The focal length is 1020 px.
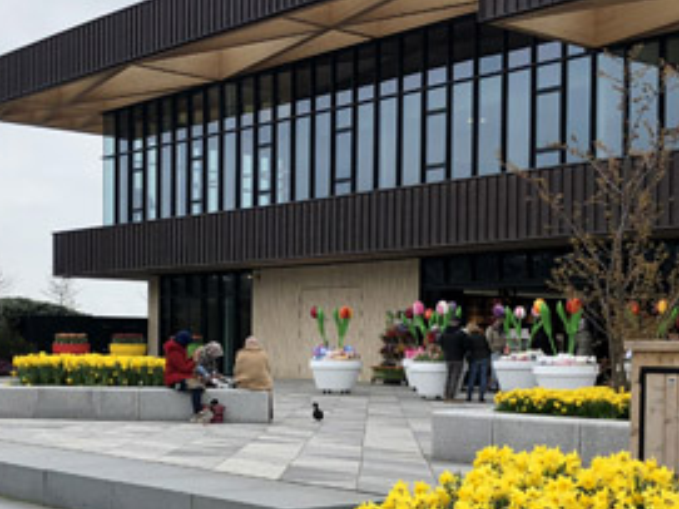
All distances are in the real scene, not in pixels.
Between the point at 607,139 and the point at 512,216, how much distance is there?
268 cm

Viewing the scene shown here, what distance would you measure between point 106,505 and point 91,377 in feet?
28.4

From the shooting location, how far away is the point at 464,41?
2607 cm

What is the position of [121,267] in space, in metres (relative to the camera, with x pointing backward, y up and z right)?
(-32.71, -0.40, -7.10)

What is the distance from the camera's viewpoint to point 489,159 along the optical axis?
24.9 metres

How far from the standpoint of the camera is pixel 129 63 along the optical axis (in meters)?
28.7

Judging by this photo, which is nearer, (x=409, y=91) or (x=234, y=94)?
(x=409, y=91)

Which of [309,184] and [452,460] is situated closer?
[452,460]

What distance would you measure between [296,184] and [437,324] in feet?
29.9

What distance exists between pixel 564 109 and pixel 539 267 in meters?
3.64

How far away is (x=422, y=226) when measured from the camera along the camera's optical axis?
24532mm

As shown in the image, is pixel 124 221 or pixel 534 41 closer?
pixel 534 41

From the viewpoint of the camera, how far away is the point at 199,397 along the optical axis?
50.9 feet

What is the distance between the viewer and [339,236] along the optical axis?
26456mm

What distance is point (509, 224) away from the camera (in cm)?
2271

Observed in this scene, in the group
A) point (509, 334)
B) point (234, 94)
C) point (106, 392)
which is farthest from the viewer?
point (234, 94)

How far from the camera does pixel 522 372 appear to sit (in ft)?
59.6

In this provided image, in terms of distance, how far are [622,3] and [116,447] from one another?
14206 mm

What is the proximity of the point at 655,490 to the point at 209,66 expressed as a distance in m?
26.0

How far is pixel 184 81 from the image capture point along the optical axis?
3186cm

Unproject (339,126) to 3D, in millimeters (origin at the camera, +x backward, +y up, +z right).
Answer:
(-28670, 3483, -45)

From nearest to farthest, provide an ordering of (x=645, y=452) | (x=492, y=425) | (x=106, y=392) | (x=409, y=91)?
(x=645, y=452) < (x=492, y=425) < (x=106, y=392) < (x=409, y=91)

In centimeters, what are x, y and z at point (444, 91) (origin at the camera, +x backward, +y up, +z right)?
(-2619, 400, 257)
